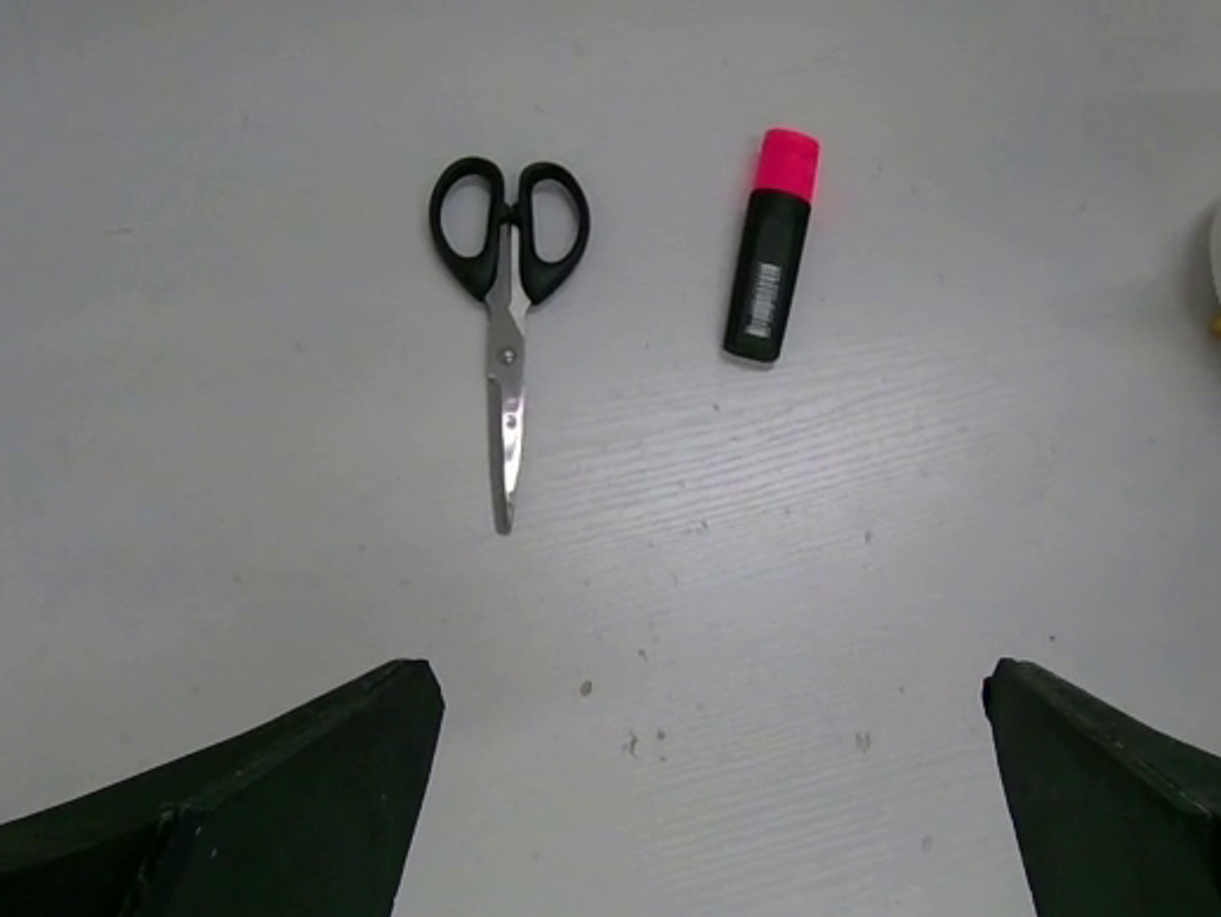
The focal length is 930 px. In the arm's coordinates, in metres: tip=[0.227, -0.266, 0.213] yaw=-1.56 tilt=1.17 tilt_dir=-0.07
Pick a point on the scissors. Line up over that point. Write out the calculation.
Scissors: pixel (531, 281)
Going straight down, the gripper lands at: (631, 770)
Gap right in the picture ≈ -0.046 m
Gap up in the picture ≈ 0.192 m
Picture right, in the arm's axes = (cos(yaw), sin(yaw)) = (cos(-1.56), sin(-1.56)) = (0.011, -1.000)
Picture up, in the arm's axes = (-sin(yaw), cos(yaw)) = (1.000, 0.011)
Move = gap right * picture right + gap up * picture up = -0.046 * (0.011, -1.000) + 0.192 * (1.000, 0.011) = (0.191, 0.048) m
Goal = tip + move = (0.227, -0.266) + (0.191, 0.048) = (0.418, -0.218) m
Distance to move = sqrt(0.191^2 + 0.048^2) = 0.197 m
Already lined up (within 0.02 m)? 0.197 >= 0.02, so no
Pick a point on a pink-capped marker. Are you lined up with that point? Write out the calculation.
Pink-capped marker: pixel (771, 248)
Going straight down, the gripper lands at: (631, 770)
Gap right in the picture ≈ 0.051 m
Gap up in the picture ≈ 0.212 m
Picture right, in the arm's axes = (cos(yaw), sin(yaw)) = (cos(-1.56), sin(-1.56)) = (0.011, -1.000)
Picture up, in the arm's axes = (-sin(yaw), cos(yaw)) = (1.000, 0.011)
Move = gap right * picture right + gap up * picture up = 0.051 * (0.011, -1.000) + 0.212 * (1.000, 0.011) = (0.213, -0.049) m
Goal = tip + move = (0.227, -0.266) + (0.213, -0.049) = (0.440, -0.315) m
Distance to move = sqrt(0.213^2 + (-0.049)^2) = 0.219 m
Lined up (within 0.02 m)? 0.219 >= 0.02, so no
